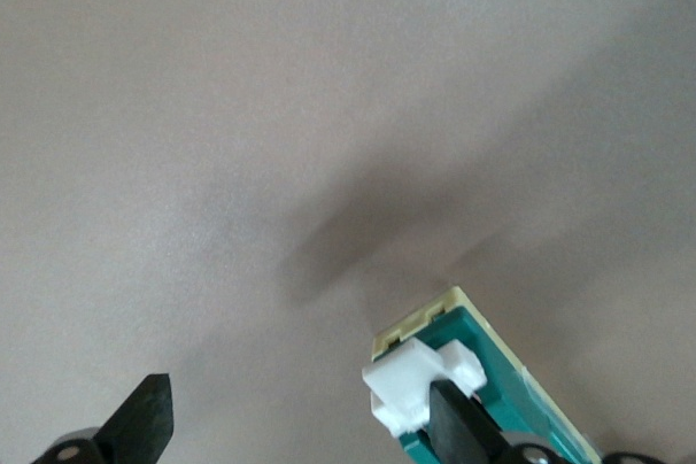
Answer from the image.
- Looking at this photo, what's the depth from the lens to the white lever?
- about 14.2 cm
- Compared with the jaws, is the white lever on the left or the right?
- right
